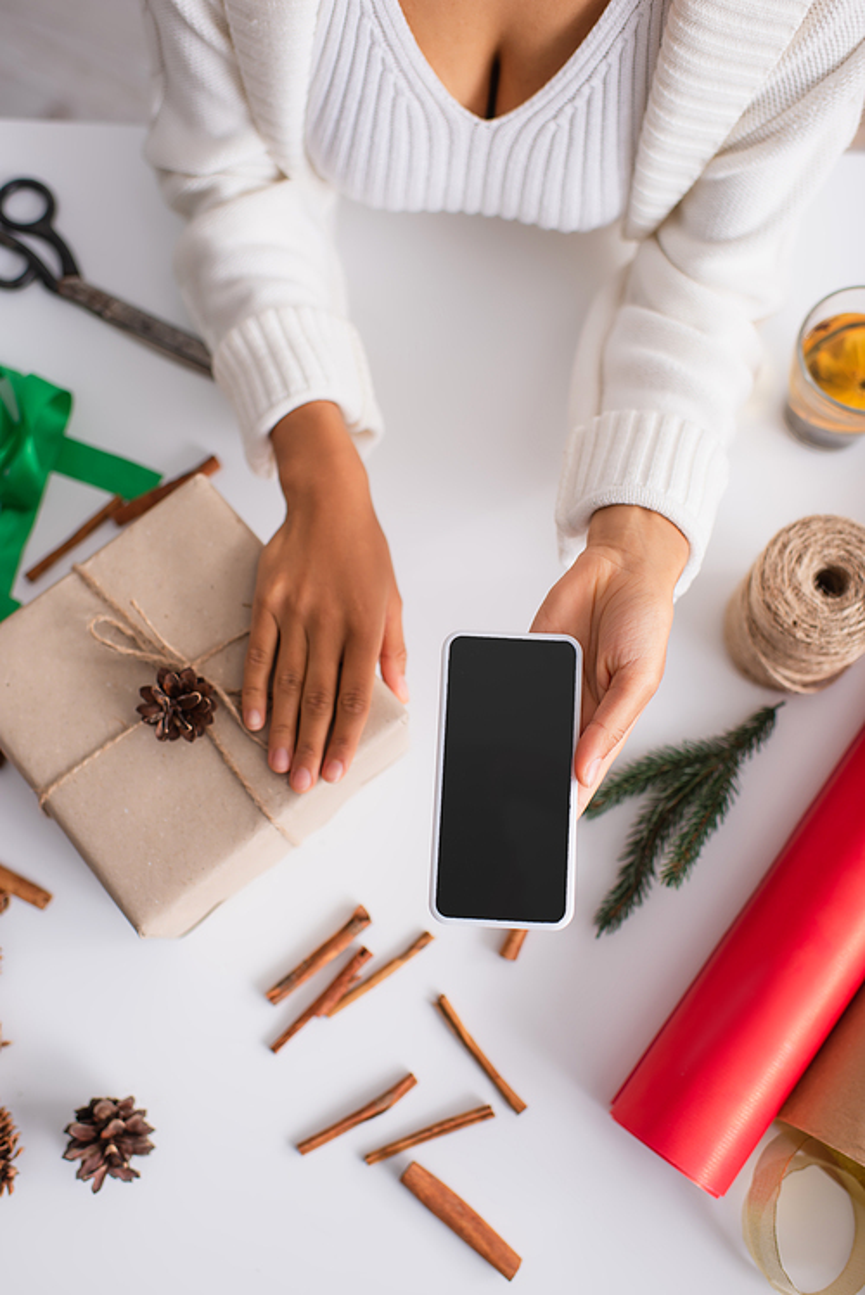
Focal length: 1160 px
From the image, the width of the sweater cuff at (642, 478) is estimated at 0.10 m.
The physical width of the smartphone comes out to 0.07 m.
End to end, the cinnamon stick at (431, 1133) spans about 0.08 m.
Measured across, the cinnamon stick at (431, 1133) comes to 0.01 m.
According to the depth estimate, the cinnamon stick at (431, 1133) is 0.71 m from the camera.
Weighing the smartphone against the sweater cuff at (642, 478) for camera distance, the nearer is the smartphone.
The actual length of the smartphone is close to 0.15 m.
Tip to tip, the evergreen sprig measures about 0.19 m.
